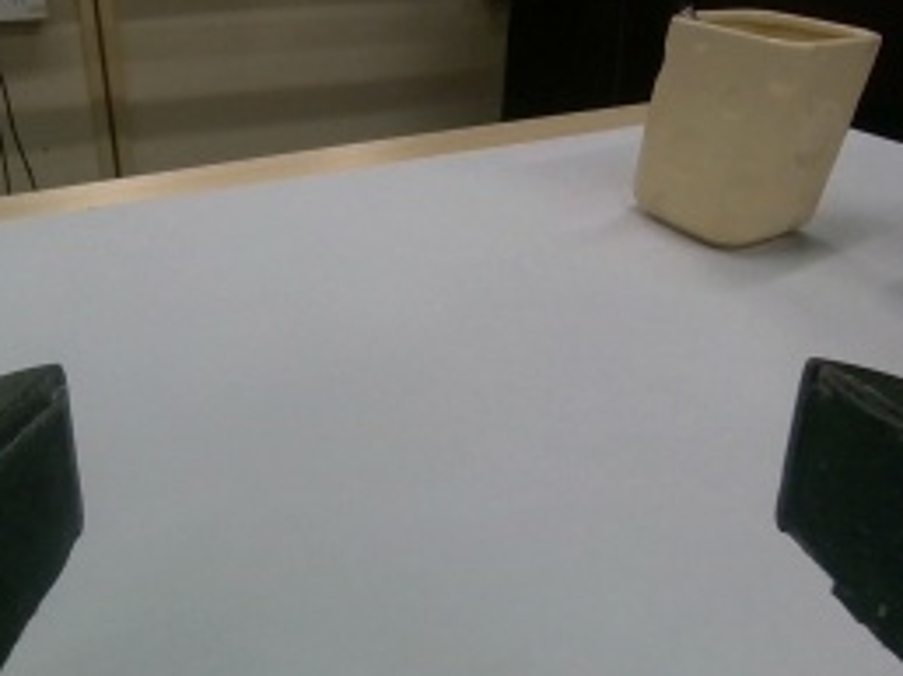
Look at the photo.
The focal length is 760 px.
1. 7 in wide hole, the cup pass or not
(yes/no)
Yes
